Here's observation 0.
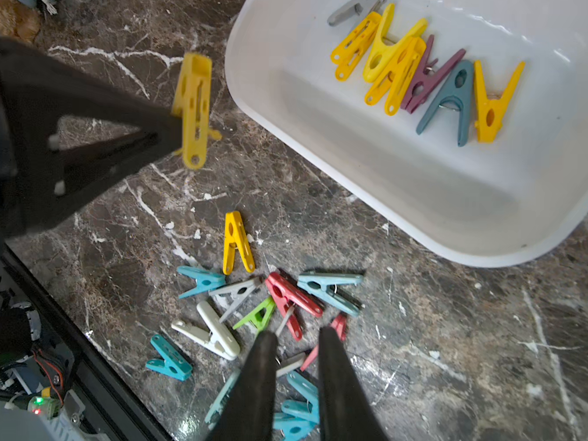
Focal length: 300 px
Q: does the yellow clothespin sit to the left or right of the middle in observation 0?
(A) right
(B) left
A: B
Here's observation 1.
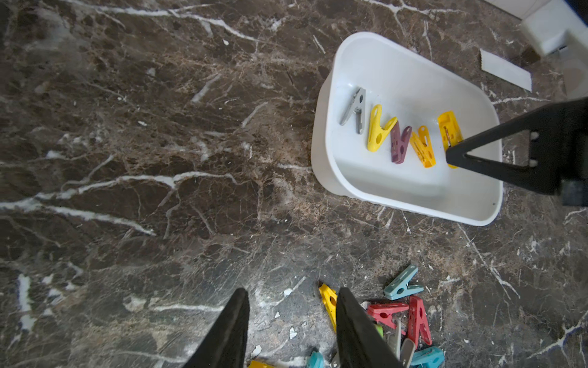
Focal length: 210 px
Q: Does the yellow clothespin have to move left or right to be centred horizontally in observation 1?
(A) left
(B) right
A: A
